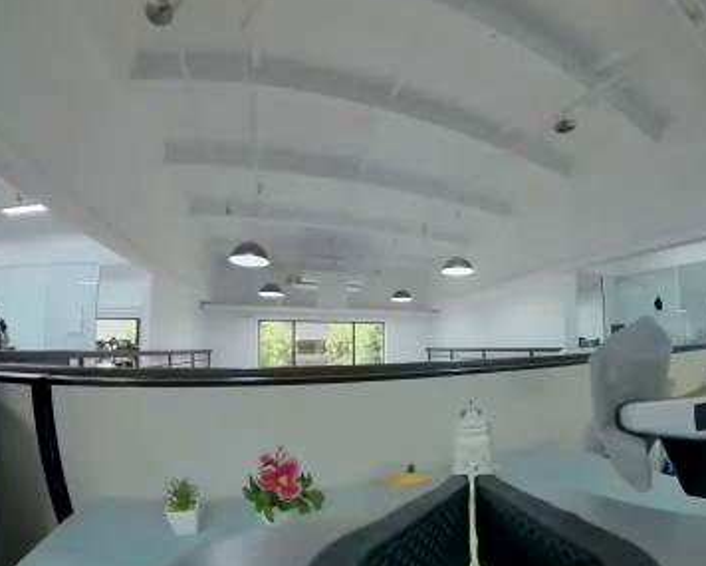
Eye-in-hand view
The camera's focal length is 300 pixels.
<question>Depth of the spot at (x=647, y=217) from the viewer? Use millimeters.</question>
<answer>2473 millimeters</answer>
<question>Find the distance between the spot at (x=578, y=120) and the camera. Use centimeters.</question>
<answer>265.3 centimeters</answer>
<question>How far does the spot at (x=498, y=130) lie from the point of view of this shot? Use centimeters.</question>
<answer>332.8 centimeters</answer>
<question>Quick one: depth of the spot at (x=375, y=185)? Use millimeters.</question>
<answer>4498 millimeters</answer>
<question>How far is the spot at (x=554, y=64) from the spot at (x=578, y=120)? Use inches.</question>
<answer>43.4 inches</answer>
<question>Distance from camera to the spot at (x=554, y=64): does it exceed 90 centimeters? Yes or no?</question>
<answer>Yes</answer>
